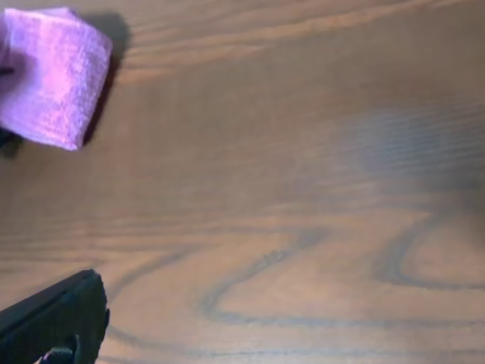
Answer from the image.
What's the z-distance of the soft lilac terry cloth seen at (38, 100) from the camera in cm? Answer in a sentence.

In camera coordinates, the soft lilac terry cloth seen at (38, 100) has a depth of 39.9 centimeters.

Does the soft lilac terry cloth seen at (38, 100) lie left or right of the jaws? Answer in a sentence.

In the photo, the soft lilac terry cloth seen at (38, 100) is found to the left of the gripper.

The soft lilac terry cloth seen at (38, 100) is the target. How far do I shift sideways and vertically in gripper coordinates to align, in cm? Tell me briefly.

Shift 25.8 centimeters left and 4.6 centimeters down.

